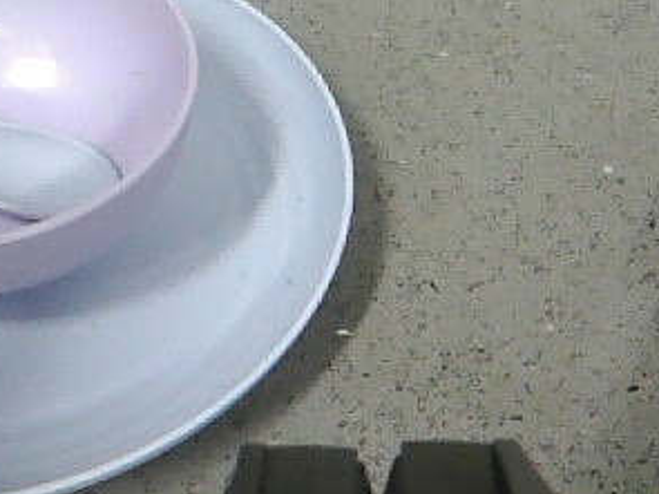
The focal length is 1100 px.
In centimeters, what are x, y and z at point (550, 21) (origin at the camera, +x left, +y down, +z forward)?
(-9.1, -9.3, 44.9)

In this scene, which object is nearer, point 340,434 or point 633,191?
point 340,434

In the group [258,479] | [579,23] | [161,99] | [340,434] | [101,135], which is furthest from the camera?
[579,23]

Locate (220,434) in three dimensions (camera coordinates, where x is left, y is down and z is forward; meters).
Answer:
(0.031, 0.054, 0.323)

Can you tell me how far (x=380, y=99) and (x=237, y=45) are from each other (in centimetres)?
5.8

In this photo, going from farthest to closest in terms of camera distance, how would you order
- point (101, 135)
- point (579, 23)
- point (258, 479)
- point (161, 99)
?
point (579, 23)
point (101, 135)
point (161, 99)
point (258, 479)

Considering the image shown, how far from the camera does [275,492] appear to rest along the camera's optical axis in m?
0.096

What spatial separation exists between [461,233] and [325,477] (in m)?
0.283

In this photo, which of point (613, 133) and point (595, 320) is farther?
point (613, 133)

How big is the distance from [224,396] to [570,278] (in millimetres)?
133

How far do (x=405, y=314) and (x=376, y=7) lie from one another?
0.151 metres

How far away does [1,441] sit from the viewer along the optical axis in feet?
1.019

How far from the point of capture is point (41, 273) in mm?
308

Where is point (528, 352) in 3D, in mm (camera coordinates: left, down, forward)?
(-63, 33, 349)

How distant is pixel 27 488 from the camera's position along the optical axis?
277 mm

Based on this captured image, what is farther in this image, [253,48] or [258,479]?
[253,48]

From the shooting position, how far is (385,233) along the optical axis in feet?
1.228

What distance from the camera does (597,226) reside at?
38.2 cm

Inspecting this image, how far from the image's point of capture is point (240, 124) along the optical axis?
386 mm

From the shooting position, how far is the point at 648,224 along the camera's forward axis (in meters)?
0.385

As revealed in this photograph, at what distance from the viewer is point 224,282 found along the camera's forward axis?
349 millimetres

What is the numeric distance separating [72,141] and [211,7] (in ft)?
0.234

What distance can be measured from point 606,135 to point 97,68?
18.7 cm
